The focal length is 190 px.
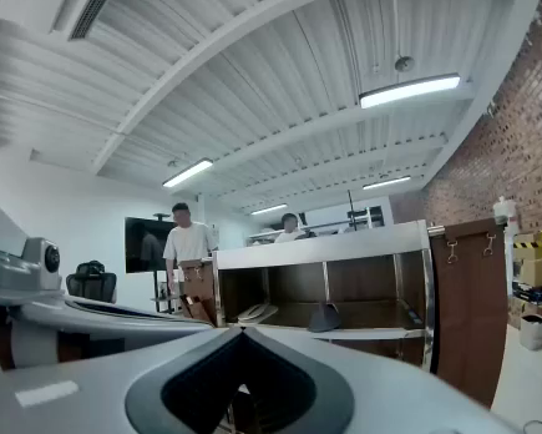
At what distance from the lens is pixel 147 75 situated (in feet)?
4.62

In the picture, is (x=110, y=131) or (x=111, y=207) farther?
(x=111, y=207)

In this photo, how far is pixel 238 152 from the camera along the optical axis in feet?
10.29

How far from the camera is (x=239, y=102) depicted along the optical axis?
213.7 cm

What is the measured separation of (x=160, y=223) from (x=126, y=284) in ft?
4.80

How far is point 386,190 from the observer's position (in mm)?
4685

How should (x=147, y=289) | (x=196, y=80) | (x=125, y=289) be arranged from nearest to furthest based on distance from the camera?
(x=196, y=80) → (x=125, y=289) → (x=147, y=289)

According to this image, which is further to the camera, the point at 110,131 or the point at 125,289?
the point at 125,289

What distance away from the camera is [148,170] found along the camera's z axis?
10.125ft

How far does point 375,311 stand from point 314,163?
12.314 ft

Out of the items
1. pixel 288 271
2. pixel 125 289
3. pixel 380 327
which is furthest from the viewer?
pixel 125 289

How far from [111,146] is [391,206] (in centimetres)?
618.3

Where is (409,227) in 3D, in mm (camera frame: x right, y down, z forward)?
(382, 22, 468)

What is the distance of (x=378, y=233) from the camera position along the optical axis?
501 millimetres

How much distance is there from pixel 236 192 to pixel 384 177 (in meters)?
3.94

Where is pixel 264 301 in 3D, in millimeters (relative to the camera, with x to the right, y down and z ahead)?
(-30, 501, 1051)

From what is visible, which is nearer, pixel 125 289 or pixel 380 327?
pixel 380 327

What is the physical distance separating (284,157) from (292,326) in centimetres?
339.8

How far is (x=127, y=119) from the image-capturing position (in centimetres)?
174.0

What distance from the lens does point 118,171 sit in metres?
2.81

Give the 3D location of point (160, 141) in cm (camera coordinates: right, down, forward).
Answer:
(-162.7, -117.3, 244.7)

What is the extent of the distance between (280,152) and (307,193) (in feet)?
6.95

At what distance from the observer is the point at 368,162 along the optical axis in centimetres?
386.7
